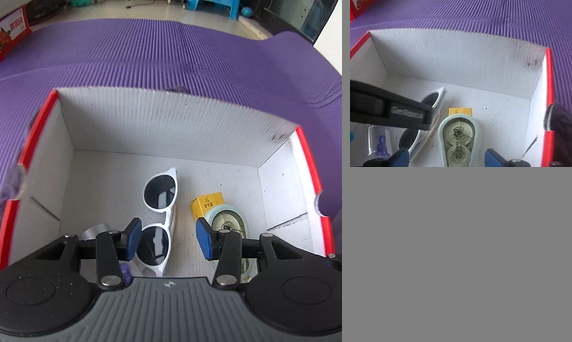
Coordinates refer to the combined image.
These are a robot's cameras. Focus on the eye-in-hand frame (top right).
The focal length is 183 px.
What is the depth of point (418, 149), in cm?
25.4
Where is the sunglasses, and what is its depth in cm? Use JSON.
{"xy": [408, 139], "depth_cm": 26.1}
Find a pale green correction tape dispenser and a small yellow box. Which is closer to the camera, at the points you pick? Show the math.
Pale green correction tape dispenser: pixel (459, 146), depth ≈ 20.9 cm
Small yellow box: pixel (460, 111), depth ≈ 24.9 cm
Compare the depths: 20.9 < 24.9
Closer: pale green correction tape dispenser
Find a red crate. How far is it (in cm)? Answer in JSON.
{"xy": [350, 2], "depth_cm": 64.7}
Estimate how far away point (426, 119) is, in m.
0.140
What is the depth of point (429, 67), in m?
0.306
